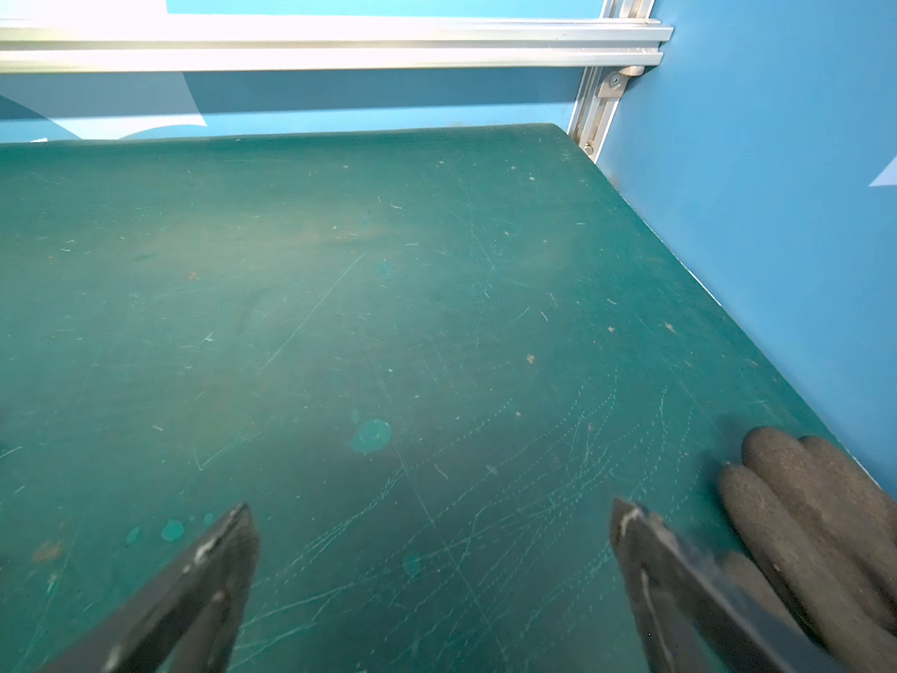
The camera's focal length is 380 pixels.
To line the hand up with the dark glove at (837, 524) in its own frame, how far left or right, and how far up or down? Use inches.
6.5 in right, 2.0 in down
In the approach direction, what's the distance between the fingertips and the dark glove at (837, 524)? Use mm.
About 46 mm
